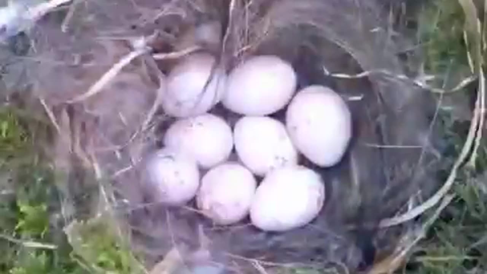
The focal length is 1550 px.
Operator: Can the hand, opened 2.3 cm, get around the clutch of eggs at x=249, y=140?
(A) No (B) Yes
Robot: (A)
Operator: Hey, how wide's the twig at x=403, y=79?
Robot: 0.1 cm.
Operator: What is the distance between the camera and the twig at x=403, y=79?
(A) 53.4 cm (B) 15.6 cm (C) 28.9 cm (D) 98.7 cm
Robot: (C)
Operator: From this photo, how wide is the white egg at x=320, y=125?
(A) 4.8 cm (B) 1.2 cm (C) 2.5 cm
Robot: (B)
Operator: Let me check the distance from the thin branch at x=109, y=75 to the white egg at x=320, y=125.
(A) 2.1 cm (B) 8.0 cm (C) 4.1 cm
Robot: (C)
